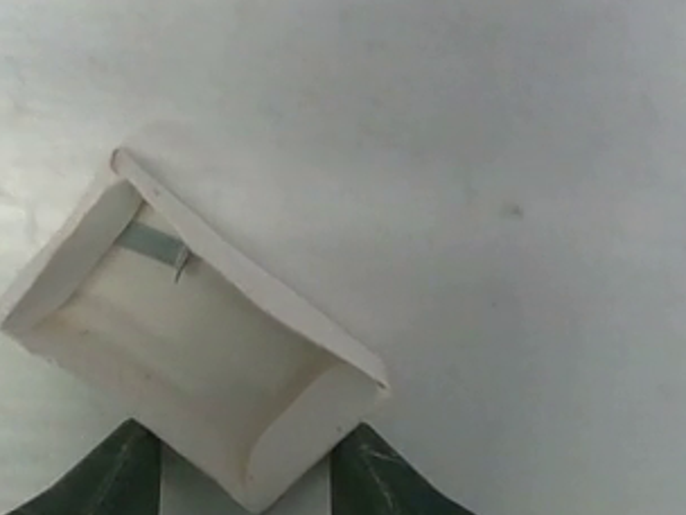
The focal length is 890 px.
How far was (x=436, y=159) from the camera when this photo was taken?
0.136 metres

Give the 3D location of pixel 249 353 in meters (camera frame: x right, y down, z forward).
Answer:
(-0.015, 0.016, 0.143)

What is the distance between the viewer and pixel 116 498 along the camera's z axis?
3.99 inches

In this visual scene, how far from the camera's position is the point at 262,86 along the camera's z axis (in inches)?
5.12

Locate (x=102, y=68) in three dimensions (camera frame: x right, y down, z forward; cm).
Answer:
(-3.4, -2.7, 12.7)

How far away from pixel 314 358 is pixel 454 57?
51mm

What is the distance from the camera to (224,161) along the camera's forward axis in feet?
0.436

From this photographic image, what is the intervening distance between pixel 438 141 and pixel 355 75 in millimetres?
16

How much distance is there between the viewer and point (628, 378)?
152 mm

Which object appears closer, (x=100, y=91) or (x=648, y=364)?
(x=100, y=91)

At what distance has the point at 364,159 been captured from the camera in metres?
0.135

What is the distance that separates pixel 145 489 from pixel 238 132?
0.177ft

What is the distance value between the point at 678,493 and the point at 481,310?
53 millimetres

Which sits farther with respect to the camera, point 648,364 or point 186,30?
point 648,364

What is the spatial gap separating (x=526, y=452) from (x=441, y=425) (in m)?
0.016

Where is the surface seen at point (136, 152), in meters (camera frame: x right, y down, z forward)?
(-0.031, -0.015, 0.131)

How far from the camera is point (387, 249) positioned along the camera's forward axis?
14.0 centimetres

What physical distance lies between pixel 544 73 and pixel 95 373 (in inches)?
3.24

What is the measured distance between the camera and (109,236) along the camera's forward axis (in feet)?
0.443

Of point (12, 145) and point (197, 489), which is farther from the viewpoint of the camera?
point (197, 489)

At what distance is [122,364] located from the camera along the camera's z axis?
0.464 feet
